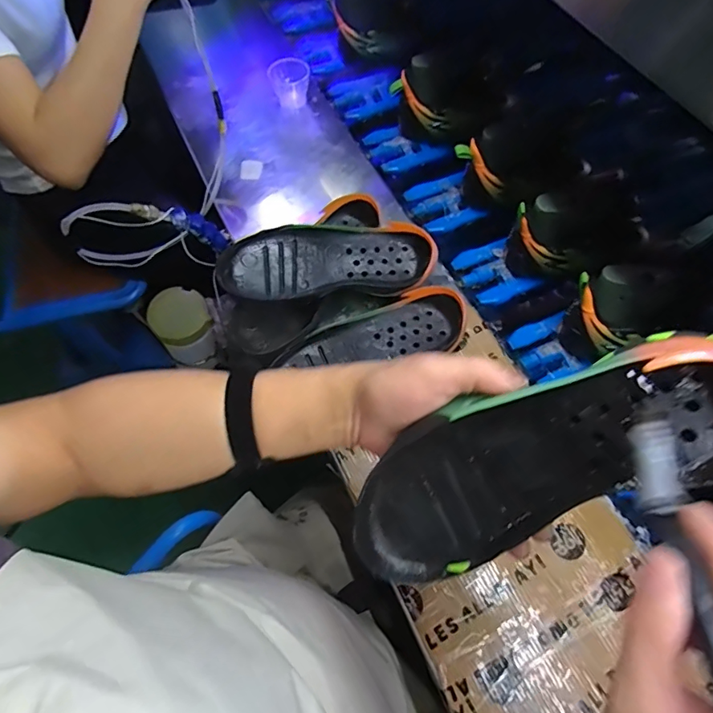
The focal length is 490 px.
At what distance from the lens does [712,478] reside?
0.265m

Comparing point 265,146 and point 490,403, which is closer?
point 490,403

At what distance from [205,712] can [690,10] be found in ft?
3.494

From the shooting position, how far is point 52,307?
953 millimetres

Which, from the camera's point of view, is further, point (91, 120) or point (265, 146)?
point (265, 146)

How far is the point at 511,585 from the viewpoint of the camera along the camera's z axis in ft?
1.540

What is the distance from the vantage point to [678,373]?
273mm

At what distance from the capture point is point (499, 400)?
0.954 ft

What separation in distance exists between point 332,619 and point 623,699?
28.2 cm

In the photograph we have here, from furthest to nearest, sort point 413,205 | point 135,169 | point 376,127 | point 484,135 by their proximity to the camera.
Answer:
point 135,169, point 376,127, point 413,205, point 484,135

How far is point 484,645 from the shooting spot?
44.9 cm

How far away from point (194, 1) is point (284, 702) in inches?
46.05

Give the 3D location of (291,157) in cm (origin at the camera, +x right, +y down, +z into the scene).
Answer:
(-10.0, -30.9, 75.8)

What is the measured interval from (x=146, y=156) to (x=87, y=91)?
650 millimetres

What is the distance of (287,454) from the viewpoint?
36.7cm

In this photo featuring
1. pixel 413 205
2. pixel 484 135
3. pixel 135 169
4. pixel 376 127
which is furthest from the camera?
pixel 135 169

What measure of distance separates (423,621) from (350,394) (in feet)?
0.856

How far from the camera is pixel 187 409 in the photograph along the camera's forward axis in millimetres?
357

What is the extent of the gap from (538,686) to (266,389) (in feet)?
1.190

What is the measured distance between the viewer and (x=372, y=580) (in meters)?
0.518

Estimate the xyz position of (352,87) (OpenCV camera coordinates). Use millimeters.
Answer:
(-6, -488, 882)

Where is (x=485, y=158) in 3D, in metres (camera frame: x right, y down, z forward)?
(0.177, -0.271, 0.668)

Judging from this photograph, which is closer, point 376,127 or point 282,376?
point 282,376
